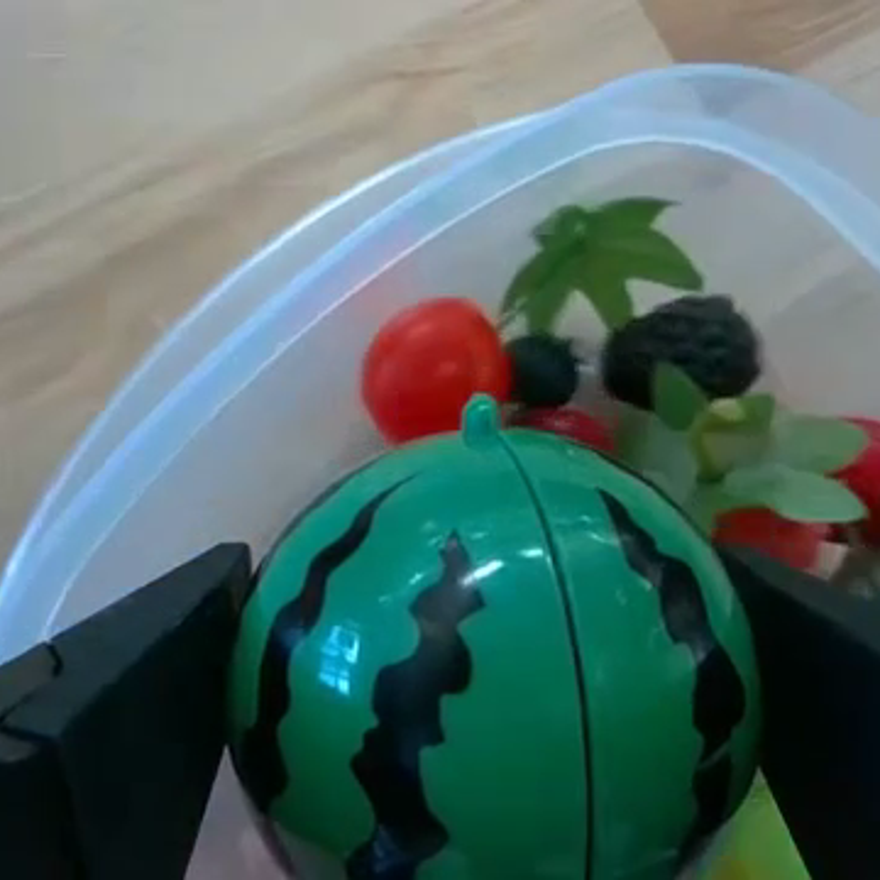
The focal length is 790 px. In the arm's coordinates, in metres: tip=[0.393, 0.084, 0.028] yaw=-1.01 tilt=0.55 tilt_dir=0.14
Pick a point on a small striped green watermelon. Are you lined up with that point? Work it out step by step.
Small striped green watermelon: pixel (497, 685)
Going straight down, the gripper lands at: (497, 586)
Gap right in the image ≈ -0.013 m
Gap up in the image ≈ -0.009 m
Image right, in the arm's axes = (cos(yaw), sin(yaw)) = (cos(-1.01), sin(-1.01)) = (0.532, -0.847)
Image up, in the arm's axes = (-sin(yaw), cos(yaw)) = (0.847, 0.532)
Move = gap right · image right + gap up · image up = -0.013 · (0.532, -0.847) + (-0.009) · (0.847, 0.532) = (-0.015, 0.006) m
New position = tip + move = (0.393, 0.084) + (-0.015, 0.006) = (0.378, 0.090) m
Distance to move = √((-0.015)² + 0.006²) = 0.016 m
Lined up (within 0.02 m)? 0.016 < 0.02, so yes
